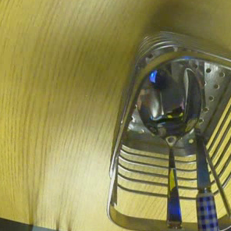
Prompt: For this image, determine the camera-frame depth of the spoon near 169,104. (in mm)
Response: 165 millimetres

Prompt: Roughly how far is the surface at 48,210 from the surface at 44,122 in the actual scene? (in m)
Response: 0.129 metres

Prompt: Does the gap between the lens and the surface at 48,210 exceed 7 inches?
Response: Yes

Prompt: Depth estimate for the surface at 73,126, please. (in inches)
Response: 8.6 inches

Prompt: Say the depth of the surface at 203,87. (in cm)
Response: 18.8 centimetres

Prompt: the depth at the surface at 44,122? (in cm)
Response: 21.9 centimetres

